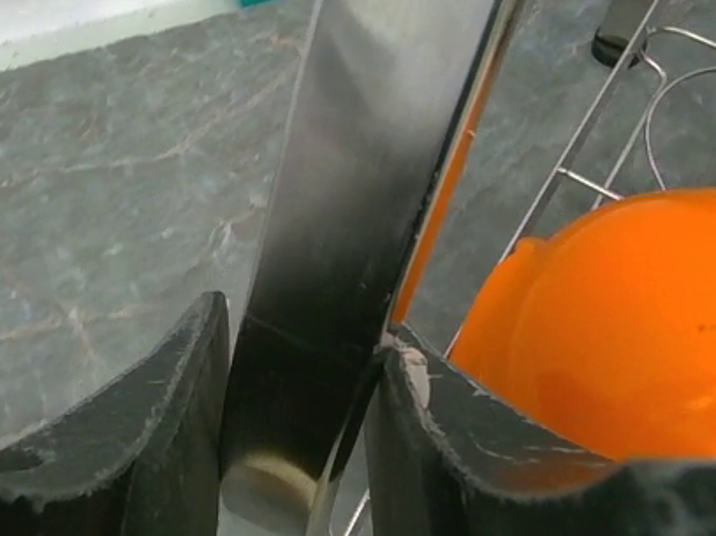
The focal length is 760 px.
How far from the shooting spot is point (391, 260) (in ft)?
0.327

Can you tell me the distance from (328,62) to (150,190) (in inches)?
9.45

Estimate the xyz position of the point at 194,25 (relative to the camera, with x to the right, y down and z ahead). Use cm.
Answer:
(-7.9, -11.7, 35.6)

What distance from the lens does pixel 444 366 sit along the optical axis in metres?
0.106

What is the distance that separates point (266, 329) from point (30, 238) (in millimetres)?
231

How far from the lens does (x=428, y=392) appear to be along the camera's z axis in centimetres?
9.6

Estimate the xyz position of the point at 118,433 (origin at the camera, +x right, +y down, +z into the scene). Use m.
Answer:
(-0.026, 0.018, 0.081)

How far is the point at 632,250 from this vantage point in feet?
0.511

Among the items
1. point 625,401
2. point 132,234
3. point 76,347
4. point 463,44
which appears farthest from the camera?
point 132,234

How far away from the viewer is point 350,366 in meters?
0.109

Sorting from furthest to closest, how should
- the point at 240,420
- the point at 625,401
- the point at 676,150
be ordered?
the point at 676,150 > the point at 625,401 > the point at 240,420

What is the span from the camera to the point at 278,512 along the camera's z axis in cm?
12.4

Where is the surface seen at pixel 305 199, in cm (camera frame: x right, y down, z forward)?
(-0.7, -0.9, 9.8)

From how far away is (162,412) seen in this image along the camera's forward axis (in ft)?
0.288

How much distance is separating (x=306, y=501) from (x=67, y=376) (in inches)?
7.32

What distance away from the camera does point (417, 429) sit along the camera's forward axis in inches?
3.28

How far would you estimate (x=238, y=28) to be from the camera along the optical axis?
354mm

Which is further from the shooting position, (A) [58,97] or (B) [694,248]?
(A) [58,97]

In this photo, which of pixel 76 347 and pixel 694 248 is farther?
pixel 76 347

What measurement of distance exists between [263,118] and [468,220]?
101mm

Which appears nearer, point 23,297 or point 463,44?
point 463,44

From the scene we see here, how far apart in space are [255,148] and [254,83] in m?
0.036

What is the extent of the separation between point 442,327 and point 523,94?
119 mm
